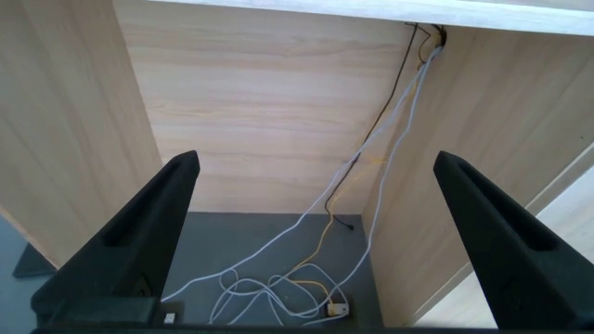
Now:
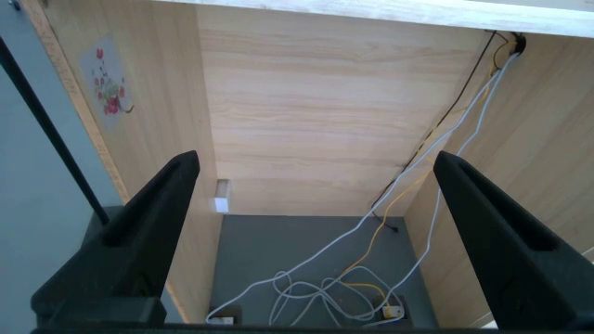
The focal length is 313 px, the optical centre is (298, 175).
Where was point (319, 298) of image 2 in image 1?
[264, 295]
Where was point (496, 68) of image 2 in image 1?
[421, 62]
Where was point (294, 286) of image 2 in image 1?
[240, 283]
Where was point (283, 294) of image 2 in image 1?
[228, 291]
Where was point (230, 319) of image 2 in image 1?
[172, 316]
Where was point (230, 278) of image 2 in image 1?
[176, 273]
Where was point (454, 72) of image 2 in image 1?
[384, 67]
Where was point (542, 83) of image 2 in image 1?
[457, 76]
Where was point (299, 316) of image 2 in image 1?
[240, 313]
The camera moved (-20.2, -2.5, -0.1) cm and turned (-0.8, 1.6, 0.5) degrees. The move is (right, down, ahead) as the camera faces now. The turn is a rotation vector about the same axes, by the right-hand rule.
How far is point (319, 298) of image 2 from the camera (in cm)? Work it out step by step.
Same point in image 1: (264, 295)
Lens distortion: small
Without the rotation = (264, 295) rotated by (0.8, -1.6, -0.5) degrees = (256, 291)
Parallax in x = 256 - 319 = -63 px
Pixels from centre = 256 - 298 = -42 px
Depth = (focal length × move right - pixels from centre × move ahead) / parallax = (313 × (-20.2) - (-42) × (-0.1)) / (-63) = (-6322.6 - 4.2) / (-63) = -6326.8 / (-63) = 100.4 cm
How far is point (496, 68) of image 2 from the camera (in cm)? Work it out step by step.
Same point in image 1: (421, 62)
Lens distortion: small
Without the rotation = (421, 62) rotated by (0.8, -1.6, -0.5) degrees = (411, 57)
Parallax in x = 411 - 496 = -85 px
Pixels from centre = 411 - 298 = 113 px
Depth = (focal length × move right - pixels from centre × move ahead) / parallax = (313 × (-20.2) - 113 × (-0.1)) / (-85) = (-6322.6 - (-11.3)) / (-85) = -6311.3 / (-85) = 74.3 cm
